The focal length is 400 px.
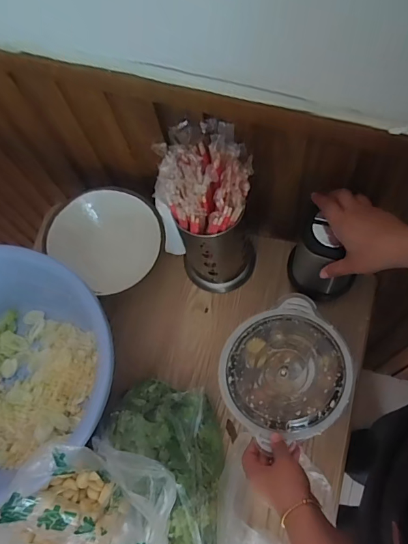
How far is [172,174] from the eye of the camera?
1.624 ft

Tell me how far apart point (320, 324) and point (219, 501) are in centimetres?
27.6

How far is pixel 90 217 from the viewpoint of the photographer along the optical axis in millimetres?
663

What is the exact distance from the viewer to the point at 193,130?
532mm

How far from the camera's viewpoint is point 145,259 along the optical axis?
685mm

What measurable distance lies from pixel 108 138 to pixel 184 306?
10.22 inches

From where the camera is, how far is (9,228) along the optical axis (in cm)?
111.0

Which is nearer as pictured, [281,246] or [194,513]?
[194,513]

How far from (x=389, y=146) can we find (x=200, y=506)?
1.628 feet

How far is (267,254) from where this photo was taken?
682mm

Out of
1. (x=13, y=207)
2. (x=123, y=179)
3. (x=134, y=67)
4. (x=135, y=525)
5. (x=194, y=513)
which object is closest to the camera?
(x=135, y=525)

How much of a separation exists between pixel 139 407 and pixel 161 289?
0.721 feet

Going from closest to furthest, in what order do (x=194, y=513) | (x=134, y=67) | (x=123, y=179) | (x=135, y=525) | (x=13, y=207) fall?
1. (x=135, y=525)
2. (x=194, y=513)
3. (x=134, y=67)
4. (x=123, y=179)
5. (x=13, y=207)

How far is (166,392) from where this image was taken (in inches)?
21.11

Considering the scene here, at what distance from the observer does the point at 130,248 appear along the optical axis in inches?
26.80

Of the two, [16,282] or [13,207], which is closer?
[16,282]

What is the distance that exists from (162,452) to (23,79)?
486 millimetres

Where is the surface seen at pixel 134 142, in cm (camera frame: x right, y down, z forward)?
(-8.9, -16.5, 62.3)

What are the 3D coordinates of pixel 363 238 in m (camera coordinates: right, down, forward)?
(0.190, -0.035, 0.465)

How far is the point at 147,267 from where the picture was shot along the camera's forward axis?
0.683 m

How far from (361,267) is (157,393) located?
12.37 inches

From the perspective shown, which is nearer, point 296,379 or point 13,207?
point 296,379

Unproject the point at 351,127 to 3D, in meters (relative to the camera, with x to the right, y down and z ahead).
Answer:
(0.167, -0.151, 0.464)
